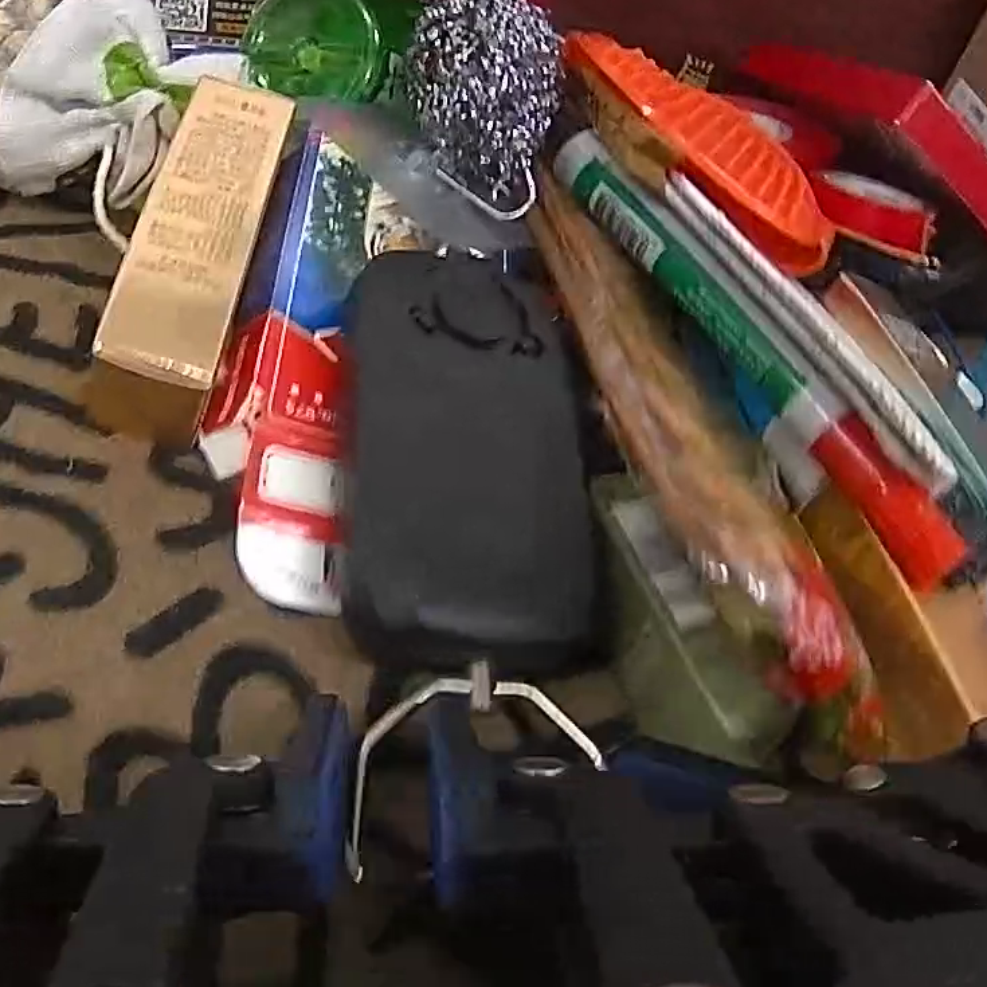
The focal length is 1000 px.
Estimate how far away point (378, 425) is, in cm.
17.9
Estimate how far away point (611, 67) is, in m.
0.227
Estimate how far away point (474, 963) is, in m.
0.138
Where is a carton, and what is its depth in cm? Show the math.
Location: (177, 285)
Endpoints: (132, 243), (244, 277)
Apparent size = √((244 − 132)² + (277 − 243)²) = 117 px
Physical size ≈ 2.4 cm
Distance = focal length × physical size / apparent size = 1000 × 2.4 / 117 = 20.5 cm
